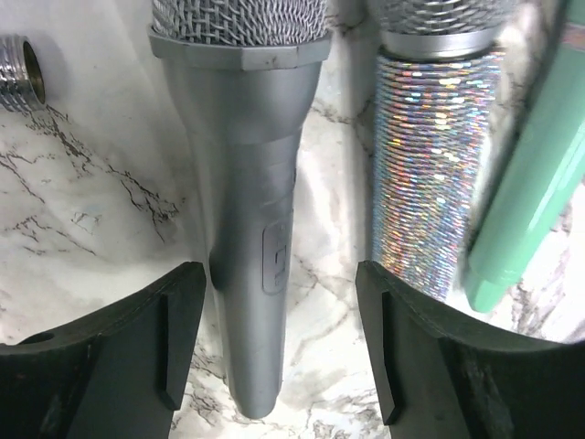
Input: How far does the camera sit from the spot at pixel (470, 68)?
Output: ~0.109 metres
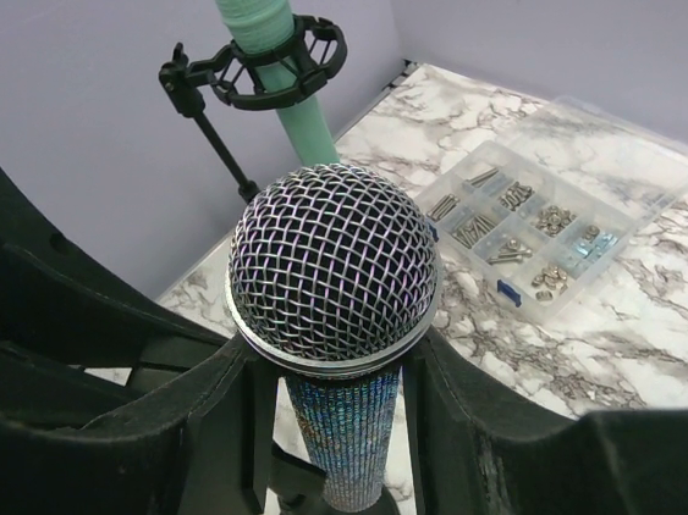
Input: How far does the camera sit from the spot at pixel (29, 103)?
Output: ~0.471 metres
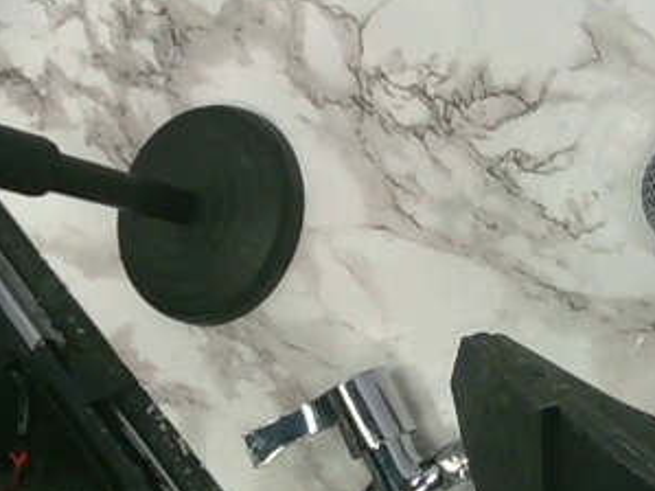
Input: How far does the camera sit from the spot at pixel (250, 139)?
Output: ~0.409 metres
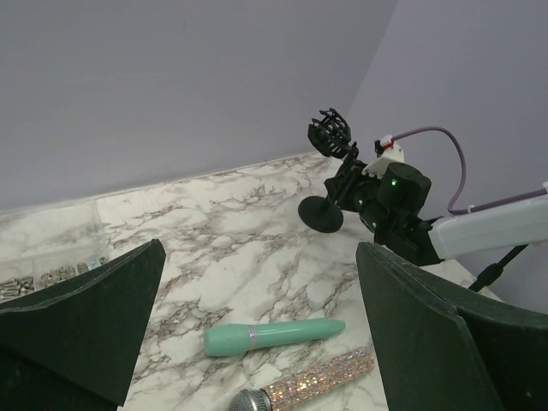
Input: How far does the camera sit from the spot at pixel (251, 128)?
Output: ~0.793 metres
